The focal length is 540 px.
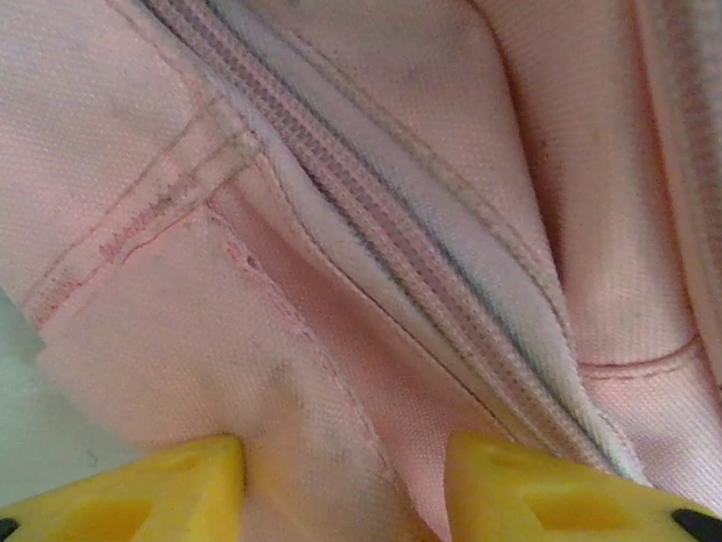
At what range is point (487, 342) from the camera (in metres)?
0.086

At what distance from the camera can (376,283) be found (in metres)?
0.087

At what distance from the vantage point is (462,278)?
0.281 feet

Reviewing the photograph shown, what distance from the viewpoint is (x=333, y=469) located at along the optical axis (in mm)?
83

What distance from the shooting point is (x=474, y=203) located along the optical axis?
8.5 centimetres

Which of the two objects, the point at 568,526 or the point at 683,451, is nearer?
the point at 568,526

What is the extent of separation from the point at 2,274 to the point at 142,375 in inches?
1.12

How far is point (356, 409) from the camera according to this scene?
0.280ft

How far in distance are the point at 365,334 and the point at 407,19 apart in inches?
2.01

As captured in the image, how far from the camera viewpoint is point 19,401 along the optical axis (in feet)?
0.294

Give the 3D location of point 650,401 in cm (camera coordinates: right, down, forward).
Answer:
(5.0, 2.2, 9.5)

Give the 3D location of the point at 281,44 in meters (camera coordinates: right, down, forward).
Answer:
(-0.013, -0.036, 0.083)

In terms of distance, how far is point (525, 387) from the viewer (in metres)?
0.085

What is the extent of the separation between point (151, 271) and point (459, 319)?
5.0cm

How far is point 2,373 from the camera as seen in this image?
88 mm

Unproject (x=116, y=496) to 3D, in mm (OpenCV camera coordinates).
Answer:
(-33, 30, 70)

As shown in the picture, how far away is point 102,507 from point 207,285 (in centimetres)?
3.5

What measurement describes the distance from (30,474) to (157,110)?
0.220 ft

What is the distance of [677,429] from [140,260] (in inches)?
3.80
